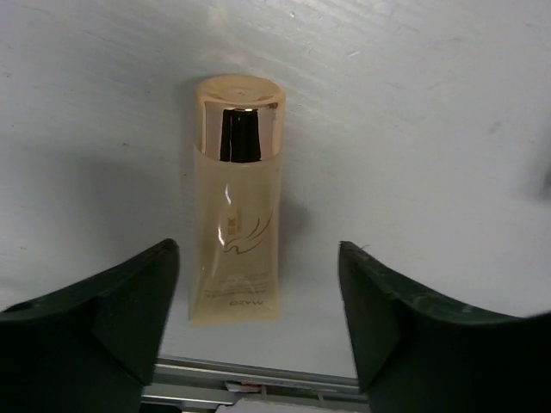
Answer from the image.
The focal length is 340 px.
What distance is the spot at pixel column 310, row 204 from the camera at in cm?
Maybe 17.1cm.
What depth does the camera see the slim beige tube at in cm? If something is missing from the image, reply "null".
It's 13.3cm away.
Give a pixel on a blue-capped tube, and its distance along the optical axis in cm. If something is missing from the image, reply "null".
null
